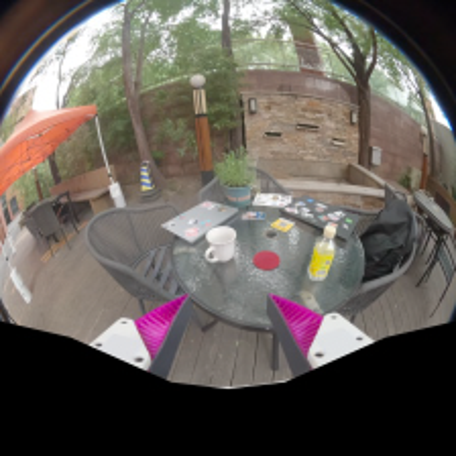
Tell me the actual length of the potted plant at [235, 174].
[a] 16.8 inches
[b] 11.2 inches
Answer: [b]
When you look at this photo, can you tell me which of the two, the potted plant at [235, 174] or the yellow bottle, is positioned farther away from the camera that took it?
[a] the yellow bottle
[b] the potted plant
Answer: [b]
Quick check: width of the potted plant at [235, 174]?
[a] 6.5 inches
[b] 17.2 inches
[c] 28.1 inches
[d] 10.5 inches
Answer: [a]
